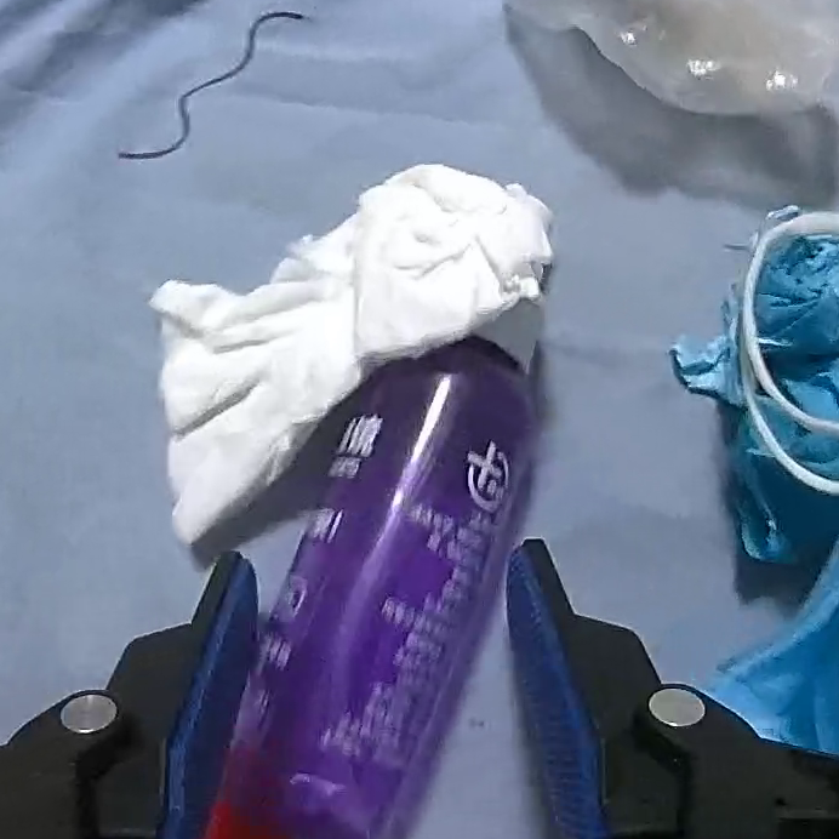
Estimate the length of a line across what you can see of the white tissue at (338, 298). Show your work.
Real size ≈ 8.0 cm
Edges: (168, 420), (499, 185)
Size in the image = √((499 − 168)² + (420 − 185)²) = 406 px
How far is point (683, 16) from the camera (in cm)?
14.6
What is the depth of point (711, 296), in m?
0.15
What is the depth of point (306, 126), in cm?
17.4
